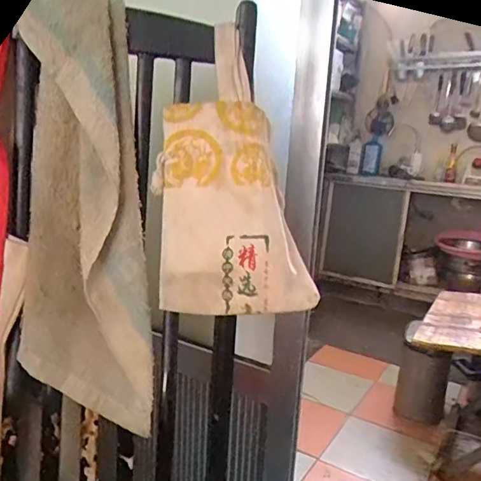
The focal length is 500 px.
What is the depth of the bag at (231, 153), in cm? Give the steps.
Endpoints: (215, 27), (298, 312)
Real size ≈ 34.4 cm
Size in the image = sqrt((298 - 215)^2 + (312 - 27)^2) = 297 px
Depth = focal length * real size / size in the image = 500 * 34.4 / 297 = 57.9 cm
